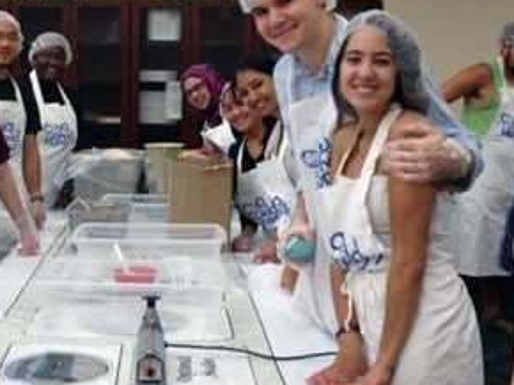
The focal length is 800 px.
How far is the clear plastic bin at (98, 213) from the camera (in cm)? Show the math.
Endpoints: (67, 214), (130, 206)
Physical size ≈ 22.3 cm
Size in the image = √((130 − 67)² + (214 − 206)²) = 64 px
Depth = focal length × physical size ÷ size in the image = 800 × 22.3 ÷ 64 = 278.8 cm
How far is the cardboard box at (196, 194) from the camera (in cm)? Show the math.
Endpoints: (180, 152), (228, 238)
Physical size ≈ 32.9 cm
Size in the image = √((228 − 180)² + (238 − 152)²) = 98 px
Depth = focal length × physical size ÷ size in the image = 800 × 32.9 ÷ 98 = 268.6 cm
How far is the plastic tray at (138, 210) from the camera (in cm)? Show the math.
Endpoints: (100, 201), (168, 201)
Physical size ≈ 26.0 cm
Size in the image = 168 − 100 = 68 px
Depth = focal length × physical size ÷ size in the image = 800 × 26.0 ÷ 68 = 305.9 cm
